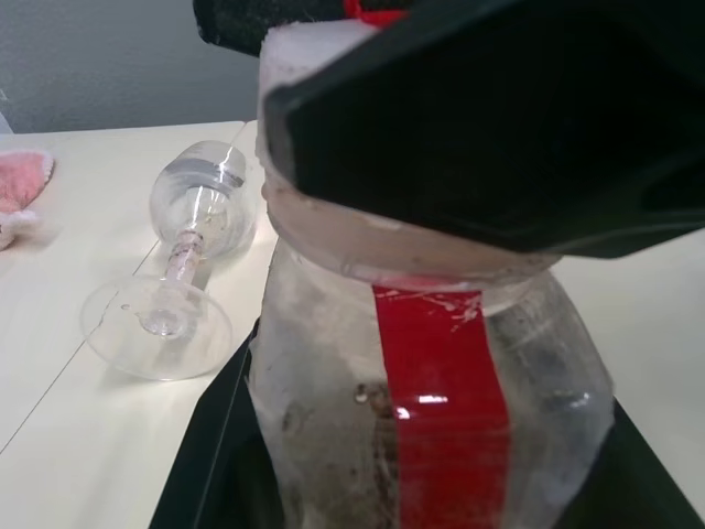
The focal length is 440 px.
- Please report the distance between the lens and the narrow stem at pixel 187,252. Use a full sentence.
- From the viewpoint of this photo, the narrow stem at pixel 187,252 is 265 mm away.
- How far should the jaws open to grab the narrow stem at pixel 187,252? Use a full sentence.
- To fit around the narrow stem at pixel 187,252, the fingers should spread 16 mm.
